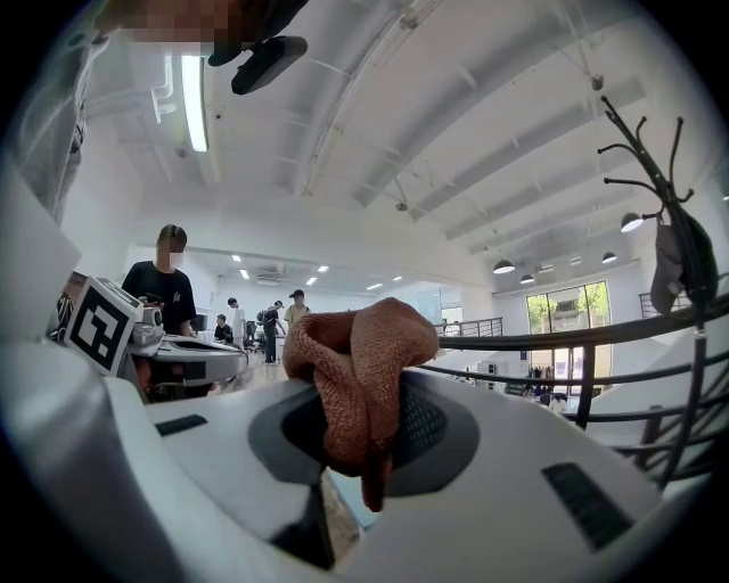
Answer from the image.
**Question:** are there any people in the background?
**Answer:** Yes, several people are standing in the background.

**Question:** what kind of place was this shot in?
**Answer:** A large, bright indoor space with a white ceiling, like an open workshop or office.

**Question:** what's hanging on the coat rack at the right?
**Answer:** A cap is hanging on the coat rack.

**Question:** The rust-red cloth at column 358, row 341 from the surface at column 268, row 353, distance?
**Answer:** About 5.44 meters

**Question:** Checking: how far is the surface at column 499, row 368 from my camera right now?
**Answer:** About 5.65 meters

**Question:** From the camera, how far is the rust-red cloth at column 358, row 341?
**Answer:** About 0.09 meters

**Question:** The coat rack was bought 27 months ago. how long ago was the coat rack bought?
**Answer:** 27 months ago

**Question:** From the camera, how far is the surface at column 365, row 222?
**Answer:** About 3.52 meters

